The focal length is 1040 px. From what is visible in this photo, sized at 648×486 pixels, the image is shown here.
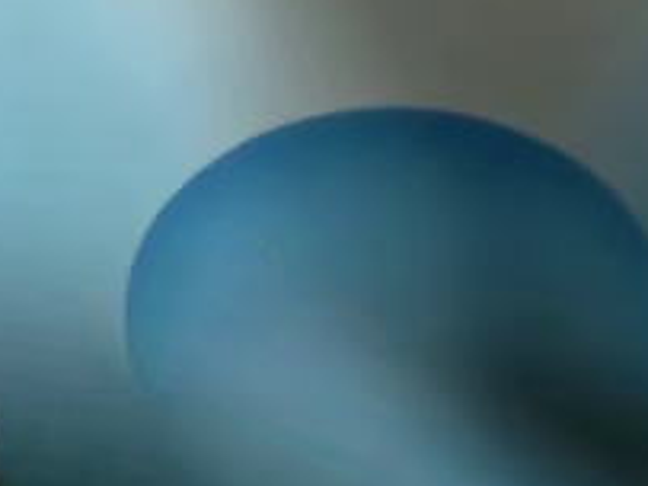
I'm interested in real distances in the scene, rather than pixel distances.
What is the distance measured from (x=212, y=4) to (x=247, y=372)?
1.07 inches

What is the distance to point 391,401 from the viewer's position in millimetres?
76

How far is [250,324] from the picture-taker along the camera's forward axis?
7.3cm

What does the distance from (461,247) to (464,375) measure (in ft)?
0.04

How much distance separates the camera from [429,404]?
7.6 centimetres

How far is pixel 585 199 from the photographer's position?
0.07 meters

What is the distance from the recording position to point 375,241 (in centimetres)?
6.9

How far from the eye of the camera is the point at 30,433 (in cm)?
7.9

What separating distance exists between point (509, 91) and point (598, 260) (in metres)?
0.01

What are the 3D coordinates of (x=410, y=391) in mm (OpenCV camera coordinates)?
(6, 11, 75)

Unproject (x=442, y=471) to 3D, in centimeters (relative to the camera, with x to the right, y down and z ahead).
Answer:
(0.9, 1.7, 7.9)

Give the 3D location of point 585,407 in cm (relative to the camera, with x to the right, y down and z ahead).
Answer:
(1.9, 1.2, 7.6)

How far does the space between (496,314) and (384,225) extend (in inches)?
0.41

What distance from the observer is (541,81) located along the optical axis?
62mm

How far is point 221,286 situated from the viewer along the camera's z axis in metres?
0.07

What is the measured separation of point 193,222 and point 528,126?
23 mm

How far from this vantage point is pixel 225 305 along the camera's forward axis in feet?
0.24

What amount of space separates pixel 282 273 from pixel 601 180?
0.072ft
